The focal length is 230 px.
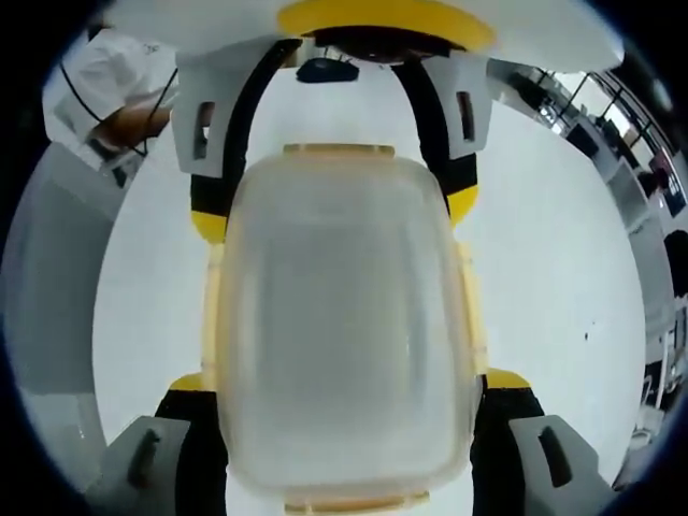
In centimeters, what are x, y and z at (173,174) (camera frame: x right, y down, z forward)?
(-20.3, -10.5, 19.1)

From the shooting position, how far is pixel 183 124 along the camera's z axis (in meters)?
0.061

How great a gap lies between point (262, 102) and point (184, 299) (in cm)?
27.5

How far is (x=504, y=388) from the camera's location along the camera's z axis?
99 millimetres

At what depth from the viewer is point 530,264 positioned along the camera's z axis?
0.608 ft

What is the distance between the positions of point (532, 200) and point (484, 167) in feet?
0.282

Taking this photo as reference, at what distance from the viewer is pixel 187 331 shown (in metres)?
0.139

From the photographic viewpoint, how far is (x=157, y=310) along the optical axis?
0.463 feet

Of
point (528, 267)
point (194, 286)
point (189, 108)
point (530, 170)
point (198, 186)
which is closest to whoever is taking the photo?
point (189, 108)

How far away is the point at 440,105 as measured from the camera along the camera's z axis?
6.9 cm

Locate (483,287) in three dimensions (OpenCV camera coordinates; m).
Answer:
(0.116, 0.019, 0.171)

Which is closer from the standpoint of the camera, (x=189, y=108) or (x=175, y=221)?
(x=189, y=108)

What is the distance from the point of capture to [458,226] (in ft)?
0.625

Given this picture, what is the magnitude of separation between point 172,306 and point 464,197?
0.738 feet

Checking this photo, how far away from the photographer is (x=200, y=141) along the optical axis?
0.239ft

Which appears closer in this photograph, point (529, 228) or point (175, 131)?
point (175, 131)

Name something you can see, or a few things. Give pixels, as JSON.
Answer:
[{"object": "container", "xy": [342, 328]}, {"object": "yellow latch", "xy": [471, 313]}]

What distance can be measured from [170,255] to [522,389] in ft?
0.945
